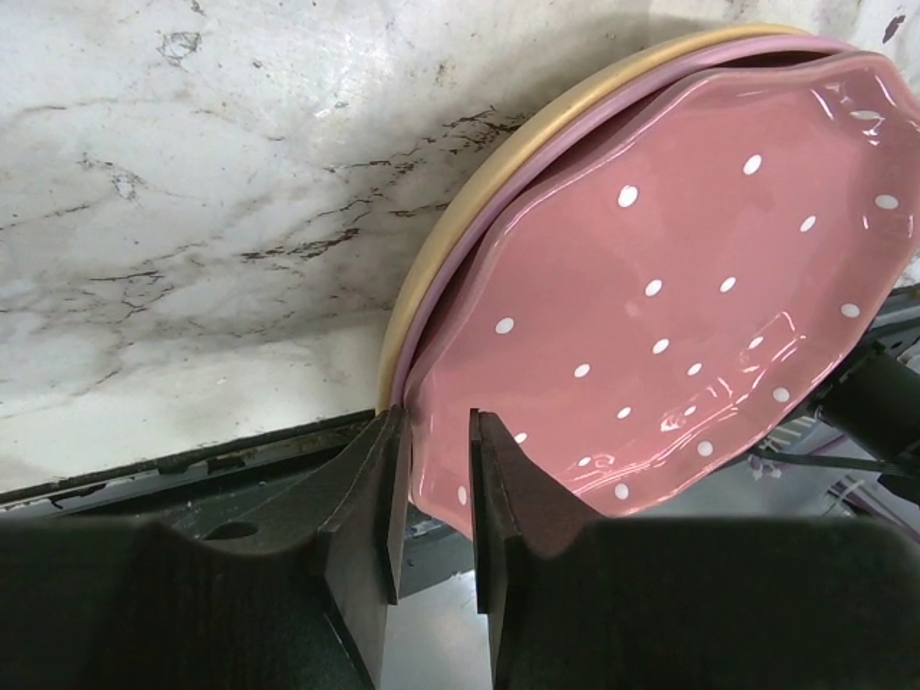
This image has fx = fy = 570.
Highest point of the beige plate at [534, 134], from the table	1 inch
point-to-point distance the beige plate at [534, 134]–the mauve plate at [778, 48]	3 inches
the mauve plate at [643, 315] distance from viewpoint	7 inches
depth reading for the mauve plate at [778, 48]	5 inches
